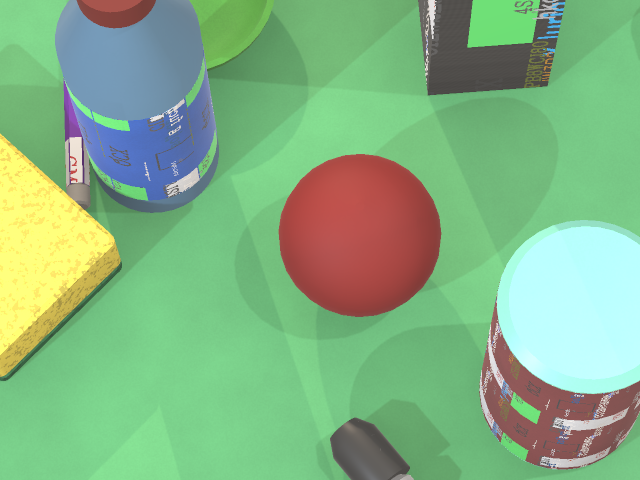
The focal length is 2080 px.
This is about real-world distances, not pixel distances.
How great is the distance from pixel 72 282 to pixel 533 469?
204 millimetres

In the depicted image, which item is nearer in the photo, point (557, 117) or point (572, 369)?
point (572, 369)

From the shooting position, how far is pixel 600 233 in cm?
75.6

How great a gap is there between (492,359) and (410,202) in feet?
0.256

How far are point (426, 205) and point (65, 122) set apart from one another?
0.171m

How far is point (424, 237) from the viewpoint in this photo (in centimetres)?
83.0

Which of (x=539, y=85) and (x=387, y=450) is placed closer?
(x=387, y=450)

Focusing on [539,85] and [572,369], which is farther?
[539,85]

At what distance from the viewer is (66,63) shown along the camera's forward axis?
784 mm

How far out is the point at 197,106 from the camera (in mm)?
821

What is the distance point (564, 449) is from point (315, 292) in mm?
117

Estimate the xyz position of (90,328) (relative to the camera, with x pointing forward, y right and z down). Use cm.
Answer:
(87.5, -9.7, 3.7)

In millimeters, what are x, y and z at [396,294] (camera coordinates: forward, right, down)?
(833, 31, 22)

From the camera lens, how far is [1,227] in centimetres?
85.5

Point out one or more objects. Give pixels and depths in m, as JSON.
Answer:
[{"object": "can", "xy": [565, 346], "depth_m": 0.741}]

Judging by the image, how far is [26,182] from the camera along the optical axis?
861 mm

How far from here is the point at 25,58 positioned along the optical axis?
918 mm

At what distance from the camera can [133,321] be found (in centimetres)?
87.5
